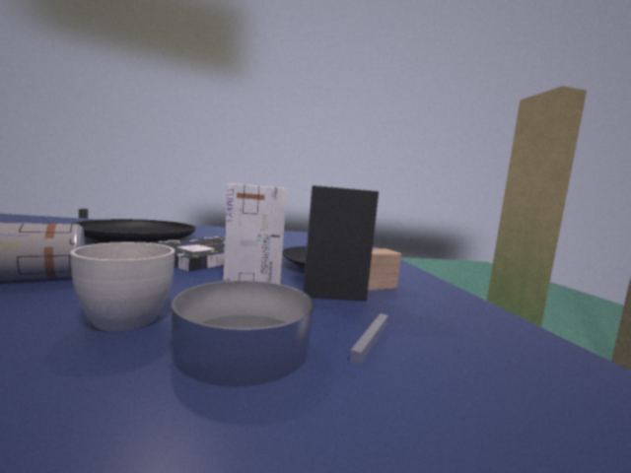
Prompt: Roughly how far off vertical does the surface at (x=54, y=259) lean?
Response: 7°

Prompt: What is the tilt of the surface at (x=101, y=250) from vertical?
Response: 1°

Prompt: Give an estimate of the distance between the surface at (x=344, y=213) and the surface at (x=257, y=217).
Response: 113 millimeters

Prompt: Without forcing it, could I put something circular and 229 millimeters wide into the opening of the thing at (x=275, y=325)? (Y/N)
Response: N

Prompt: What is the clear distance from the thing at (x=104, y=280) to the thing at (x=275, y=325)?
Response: 27 millimeters

